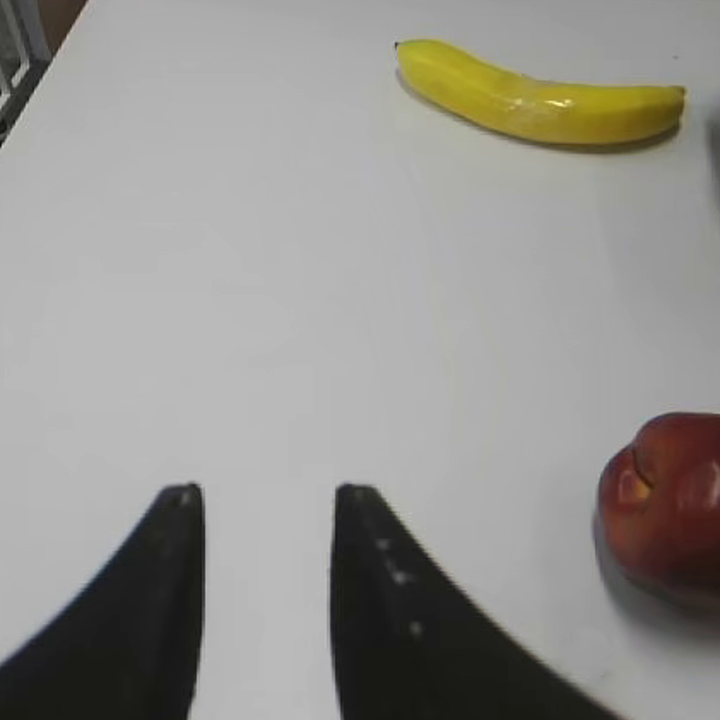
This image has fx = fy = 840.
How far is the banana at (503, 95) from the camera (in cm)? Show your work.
True size ~ 15.8 cm
Edge pixels: (398, 75), (675, 128)
Apparent size = sqrt((675 - 398)**2 + (128 - 75)**2) = 282 px
Distance from the camera = focal length * true size / apparent size = 840 * 15.8 / 282 = 47.1 cm
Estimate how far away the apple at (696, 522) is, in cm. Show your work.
True size ~ 6.5 cm
Edge pixels: (696, 413), (696, 604)
Apparent size = 604 - 413 = 191 px
Distance from the camera = focal length * true size / apparent size = 840 * 6.5 / 191 = 28.6 cm
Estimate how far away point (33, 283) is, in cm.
45.1
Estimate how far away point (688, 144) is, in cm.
47.0
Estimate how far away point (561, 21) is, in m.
0.558
